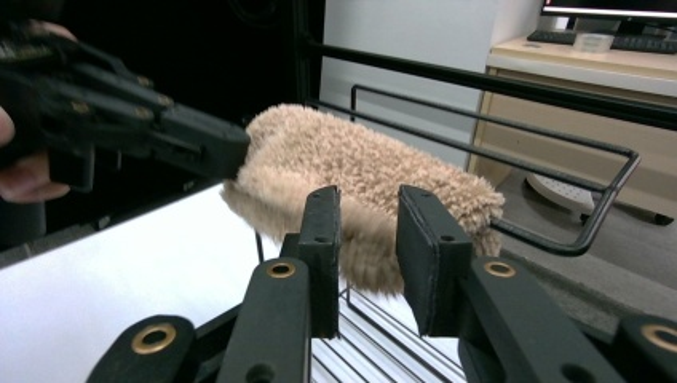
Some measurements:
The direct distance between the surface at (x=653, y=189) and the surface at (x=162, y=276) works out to 1.36 m.
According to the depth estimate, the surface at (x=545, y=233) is 1.49 m from the camera.
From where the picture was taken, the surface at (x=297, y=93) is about 1.55 m away.
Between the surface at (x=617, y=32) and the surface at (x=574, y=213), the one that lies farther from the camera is the surface at (x=574, y=213).
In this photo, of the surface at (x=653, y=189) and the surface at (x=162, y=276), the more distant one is the surface at (x=653, y=189).
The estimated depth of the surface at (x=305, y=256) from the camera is 0.07 m.
